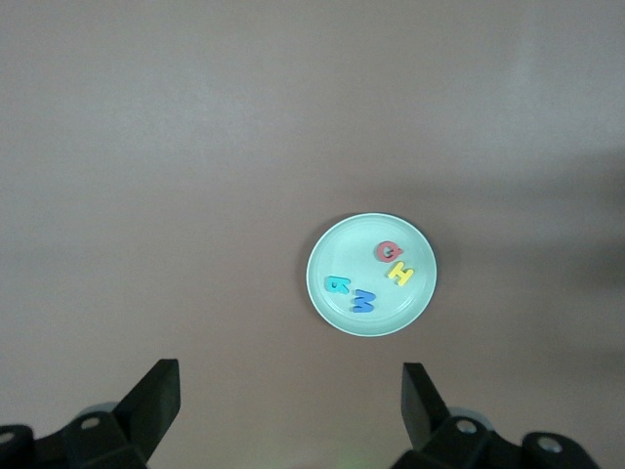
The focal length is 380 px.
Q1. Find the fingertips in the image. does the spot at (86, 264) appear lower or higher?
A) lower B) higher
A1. B

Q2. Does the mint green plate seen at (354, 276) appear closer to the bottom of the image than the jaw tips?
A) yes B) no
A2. B

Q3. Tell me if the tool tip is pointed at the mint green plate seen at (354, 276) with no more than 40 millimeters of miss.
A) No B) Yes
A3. A

